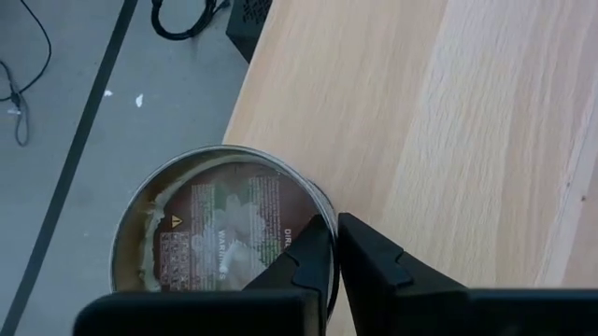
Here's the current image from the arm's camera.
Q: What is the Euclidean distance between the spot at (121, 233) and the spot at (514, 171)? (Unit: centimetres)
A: Approx. 19 cm
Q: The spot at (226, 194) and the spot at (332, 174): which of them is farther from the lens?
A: The spot at (332, 174)
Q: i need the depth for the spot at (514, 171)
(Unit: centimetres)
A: Approx. 16 cm
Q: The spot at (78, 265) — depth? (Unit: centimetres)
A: Approx. 135 cm
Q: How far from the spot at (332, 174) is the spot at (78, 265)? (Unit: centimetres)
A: Approx. 162 cm
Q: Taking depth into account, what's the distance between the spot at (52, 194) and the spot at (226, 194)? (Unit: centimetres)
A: Approx. 173 cm
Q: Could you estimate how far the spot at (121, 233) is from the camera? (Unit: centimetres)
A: Approx. 11 cm
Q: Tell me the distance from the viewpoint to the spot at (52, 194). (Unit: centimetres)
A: Approx. 141 cm
